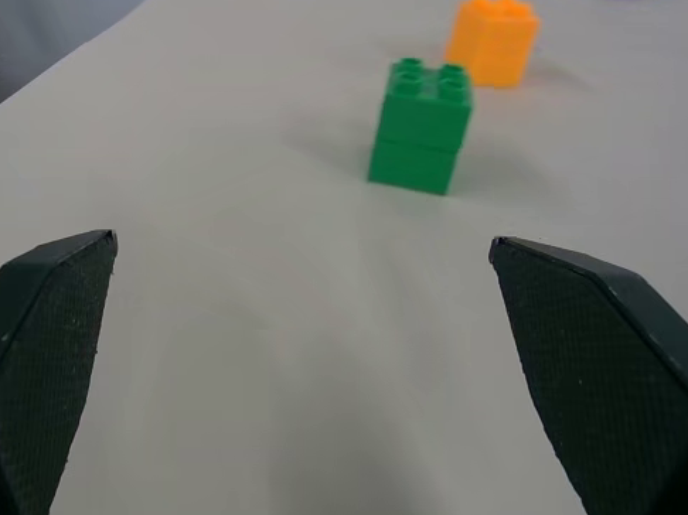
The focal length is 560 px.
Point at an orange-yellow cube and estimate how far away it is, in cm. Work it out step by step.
Position in the image: (491, 40)
Edge pixels: (454, 28), (530, 51)
Apparent size = √((530 − 454)² + (51 − 28)²) = 79 px
Actual size ≈ 4.2 cm
Distance from the camera = focal length × actual size / apparent size = 560 × 4.2 / 79 = 29.8 cm
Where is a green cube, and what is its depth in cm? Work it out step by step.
Position in the image: (426, 111)
Edge pixels: (385, 97), (470, 111)
Apparent size = √((470 − 385)² + (111 − 97)²) = 86 px
Actual size ≈ 3.0 cm
Distance from the camera = focal length × actual size / apparent size = 560 × 3.0 / 86 = 19.5 cm
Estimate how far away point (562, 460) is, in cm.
7.9
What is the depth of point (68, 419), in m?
0.078
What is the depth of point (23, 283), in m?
0.072
